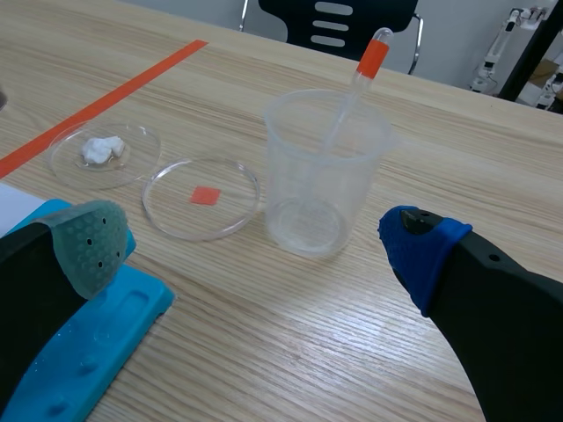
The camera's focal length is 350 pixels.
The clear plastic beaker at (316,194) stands 9.4 cm high.
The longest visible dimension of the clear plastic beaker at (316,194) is 11.2 cm.
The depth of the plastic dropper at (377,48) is 20.7 cm.
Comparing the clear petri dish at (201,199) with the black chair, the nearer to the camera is the clear petri dish.
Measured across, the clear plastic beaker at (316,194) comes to 6.5 cm.
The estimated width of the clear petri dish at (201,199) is 9.2 cm.
